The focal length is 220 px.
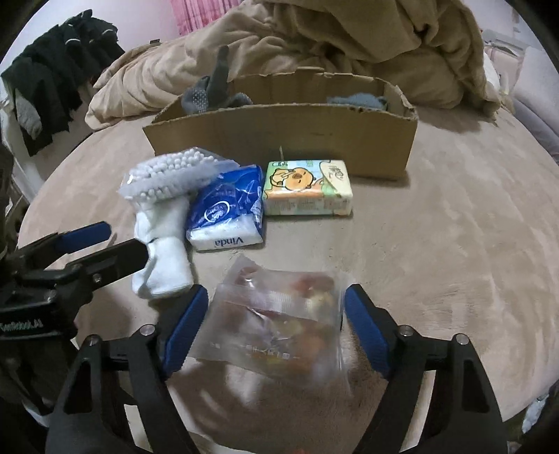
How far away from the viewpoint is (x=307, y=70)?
0.205m

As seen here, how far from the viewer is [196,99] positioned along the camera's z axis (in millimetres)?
163

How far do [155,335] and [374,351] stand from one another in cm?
8.7

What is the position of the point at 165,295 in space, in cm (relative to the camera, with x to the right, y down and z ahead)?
(-7.0, 4.2, 11.9)

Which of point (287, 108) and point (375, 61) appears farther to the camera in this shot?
point (375, 61)

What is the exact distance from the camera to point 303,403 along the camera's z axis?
0.290ft

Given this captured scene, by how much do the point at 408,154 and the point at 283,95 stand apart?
0.171 m

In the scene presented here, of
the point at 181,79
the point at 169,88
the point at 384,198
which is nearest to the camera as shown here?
the point at 384,198

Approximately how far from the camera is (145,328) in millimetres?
69

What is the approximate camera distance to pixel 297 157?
0.581ft

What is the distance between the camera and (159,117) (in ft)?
0.629

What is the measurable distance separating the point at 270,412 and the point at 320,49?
0.488 meters

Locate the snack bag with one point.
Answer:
(276, 321)

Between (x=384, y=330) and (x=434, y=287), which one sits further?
(x=434, y=287)

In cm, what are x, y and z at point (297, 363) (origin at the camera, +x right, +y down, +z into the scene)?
(1.1, 7.2, 9.9)

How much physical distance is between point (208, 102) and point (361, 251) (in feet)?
0.603

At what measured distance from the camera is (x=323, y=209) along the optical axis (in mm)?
151

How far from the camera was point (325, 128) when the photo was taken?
0.148m
